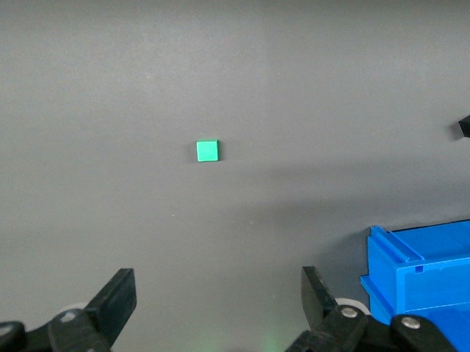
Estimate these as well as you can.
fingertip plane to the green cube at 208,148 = 35.7 cm
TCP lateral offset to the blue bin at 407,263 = Right: 28.1 cm
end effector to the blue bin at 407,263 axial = 27.9 cm
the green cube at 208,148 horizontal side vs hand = Left
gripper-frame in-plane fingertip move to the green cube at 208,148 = Left: 4.3 cm; up: 8.6 cm
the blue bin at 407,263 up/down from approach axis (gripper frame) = Down: 9.7 cm
